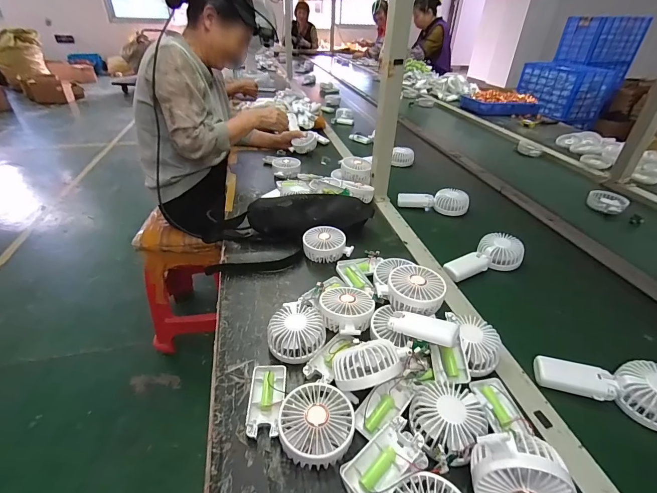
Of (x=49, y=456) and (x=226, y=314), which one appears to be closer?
(x=226, y=314)

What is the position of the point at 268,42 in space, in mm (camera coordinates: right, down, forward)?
(-201, -684, 1099)

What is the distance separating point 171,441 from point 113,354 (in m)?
0.535

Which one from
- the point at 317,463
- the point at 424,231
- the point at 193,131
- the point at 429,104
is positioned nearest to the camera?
the point at 317,463

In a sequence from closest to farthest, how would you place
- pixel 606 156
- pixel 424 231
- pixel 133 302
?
pixel 424 231 → pixel 606 156 → pixel 133 302

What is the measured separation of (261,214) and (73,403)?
1121 mm

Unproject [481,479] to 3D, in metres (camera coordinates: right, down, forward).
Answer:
(0.149, 0.227, 0.319)

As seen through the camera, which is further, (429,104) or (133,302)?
(429,104)

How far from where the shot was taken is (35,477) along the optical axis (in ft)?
3.362

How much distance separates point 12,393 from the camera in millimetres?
1225

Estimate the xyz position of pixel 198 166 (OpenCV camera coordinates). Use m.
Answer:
(-0.422, -0.259, 1.067)

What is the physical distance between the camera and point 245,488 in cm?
35.6

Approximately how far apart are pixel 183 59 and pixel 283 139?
45.0cm

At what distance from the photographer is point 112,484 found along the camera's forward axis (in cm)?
100.2

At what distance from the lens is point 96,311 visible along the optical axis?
63.47 inches

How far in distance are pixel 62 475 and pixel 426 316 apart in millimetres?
1274

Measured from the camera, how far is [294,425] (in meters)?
0.374

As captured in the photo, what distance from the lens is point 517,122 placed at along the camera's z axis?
1.845 metres

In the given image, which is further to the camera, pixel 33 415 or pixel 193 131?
pixel 33 415

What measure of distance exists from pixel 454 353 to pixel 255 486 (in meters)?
0.293

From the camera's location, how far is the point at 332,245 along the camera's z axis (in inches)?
26.57

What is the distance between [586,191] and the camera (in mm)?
1018

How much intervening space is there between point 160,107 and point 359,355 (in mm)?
903
